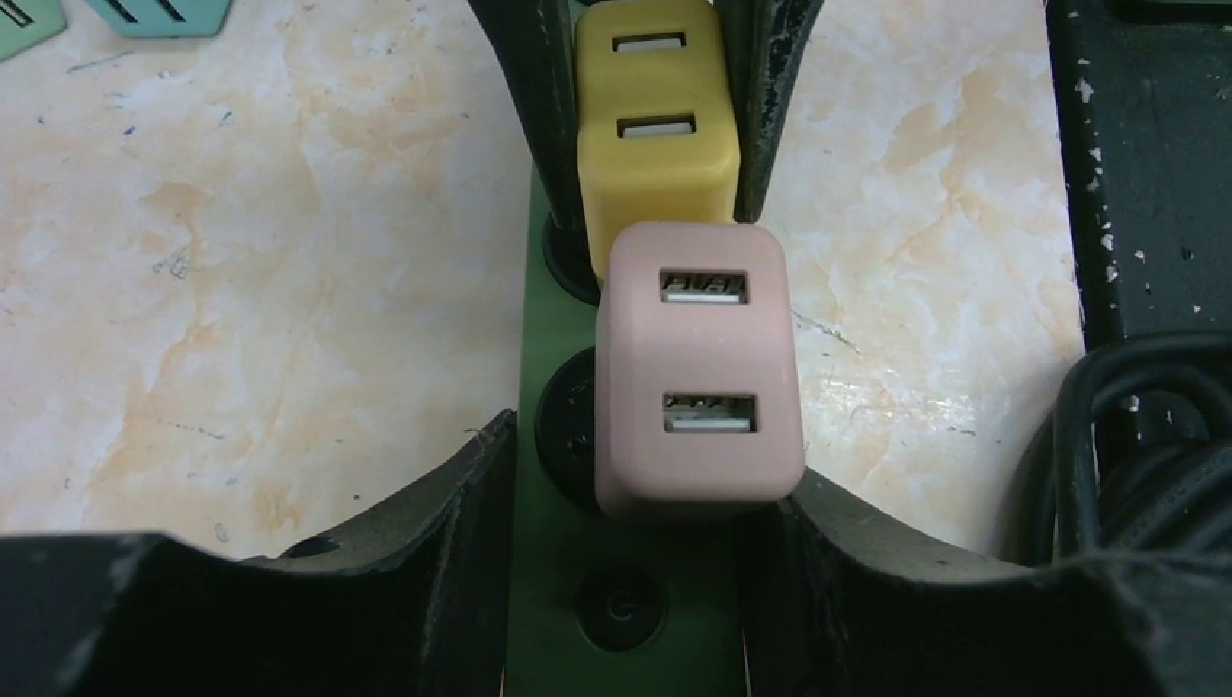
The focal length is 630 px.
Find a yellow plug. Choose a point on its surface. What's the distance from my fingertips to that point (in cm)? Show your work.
Where the fingertips would meet: at (626, 430), depth ≈ 14.9 cm
Yellow plug: at (655, 129), depth ≈ 10.0 cm
Forward = object depth - fingertip depth = 10.0 - 14.9 = -4.9 cm
Right of the fingertips ≈ 0.5 cm
Down from the fingertips ≈ -5.4 cm
Total distance = √(forward² + right² + down²) = √((-4.9)² + 0.5² + (-5.4)²) = 7.3 cm
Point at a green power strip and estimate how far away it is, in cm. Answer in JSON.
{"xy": [686, 661], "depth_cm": 11.5}
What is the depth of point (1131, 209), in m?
0.177
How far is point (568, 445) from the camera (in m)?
0.125
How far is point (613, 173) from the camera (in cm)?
9.5
